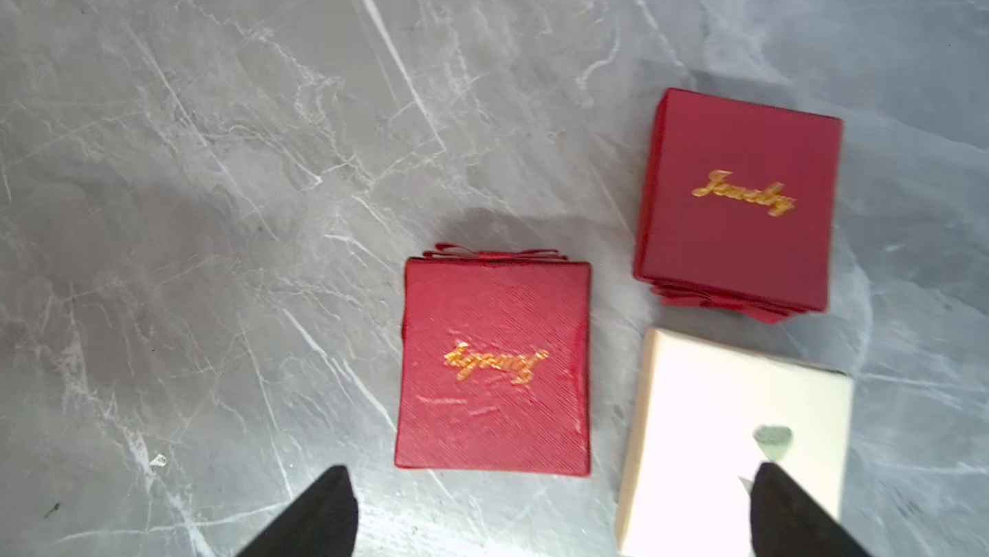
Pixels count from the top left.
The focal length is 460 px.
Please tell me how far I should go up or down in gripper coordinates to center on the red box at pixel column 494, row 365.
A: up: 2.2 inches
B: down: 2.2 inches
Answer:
B
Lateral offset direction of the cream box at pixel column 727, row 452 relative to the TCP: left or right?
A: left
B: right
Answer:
B
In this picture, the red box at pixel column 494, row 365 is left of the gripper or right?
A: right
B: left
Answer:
B
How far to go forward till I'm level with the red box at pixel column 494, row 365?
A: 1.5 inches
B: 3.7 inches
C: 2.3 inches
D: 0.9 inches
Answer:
B
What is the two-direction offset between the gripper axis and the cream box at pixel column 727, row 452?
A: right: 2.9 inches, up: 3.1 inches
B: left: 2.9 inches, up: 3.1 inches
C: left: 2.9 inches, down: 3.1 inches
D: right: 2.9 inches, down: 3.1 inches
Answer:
D
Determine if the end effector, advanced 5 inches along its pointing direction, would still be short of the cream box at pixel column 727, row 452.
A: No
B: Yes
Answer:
A
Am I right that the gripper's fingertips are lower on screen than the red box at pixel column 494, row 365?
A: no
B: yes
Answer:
B
